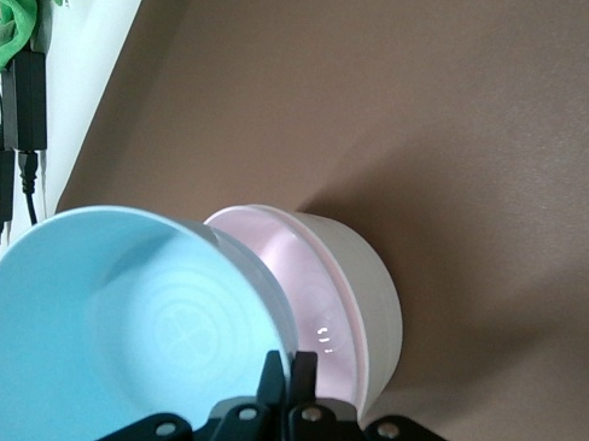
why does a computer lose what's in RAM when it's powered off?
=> RAM is volatile, so it needs power to hold its data.
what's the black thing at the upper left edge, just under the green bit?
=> It looks like a black power adapter with a cable plugged into it.
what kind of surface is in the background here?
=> a plain brown surface
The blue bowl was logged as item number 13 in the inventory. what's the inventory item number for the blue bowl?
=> item 13
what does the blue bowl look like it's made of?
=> It looks like plastic.
I need to know: is point (23, 295) nearer the camera than the pink bowl at pixel (298, 264) is?
=> yes
Has point (9, 386) got more than 40 centimeters of space between it and the camera?
=> no
